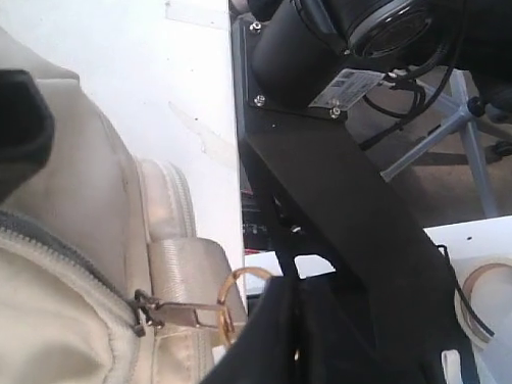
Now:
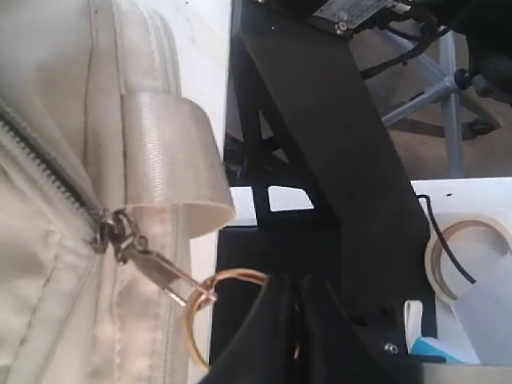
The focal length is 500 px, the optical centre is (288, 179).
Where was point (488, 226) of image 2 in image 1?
[509, 267]
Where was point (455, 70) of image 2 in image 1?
[467, 100]
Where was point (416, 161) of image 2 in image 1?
[445, 192]
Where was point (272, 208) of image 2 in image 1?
[301, 275]
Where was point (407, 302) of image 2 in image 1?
[443, 353]
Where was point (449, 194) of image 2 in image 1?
[469, 238]
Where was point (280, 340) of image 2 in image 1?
on the gripper
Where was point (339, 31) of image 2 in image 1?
[333, 115]
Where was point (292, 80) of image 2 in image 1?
[298, 165]
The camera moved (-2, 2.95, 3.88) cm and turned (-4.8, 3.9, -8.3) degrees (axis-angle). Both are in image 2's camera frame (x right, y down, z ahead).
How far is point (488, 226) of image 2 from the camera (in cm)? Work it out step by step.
Same point in image 1: (509, 267)
Lens distortion: small
Without the rotation = (509, 267) rotated by (4.8, -3.9, 8.3) degrees = (456, 250)
Parallax in x = 456 - 488 = -32 px
Pixels from centre = 456 - 288 = 168 px
Depth = (focal length * move right - pixels from centre * move ahead) / parallax = (500 * (-2) - 168 * 3.88) / (-32) = (-1000 - 651.84) / (-32) = -1651.84 / (-32) = 51.6 cm
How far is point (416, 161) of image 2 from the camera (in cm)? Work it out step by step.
Same point in image 1: (445, 192)
Lens distortion: small
Without the rotation = (445, 192) rotated by (4.8, -3.9, 8.3) degrees = (408, 170)
Parallax in y = 170 - 161 = 9 px, too small to triangulate
Depth ≈ 170.2 cm
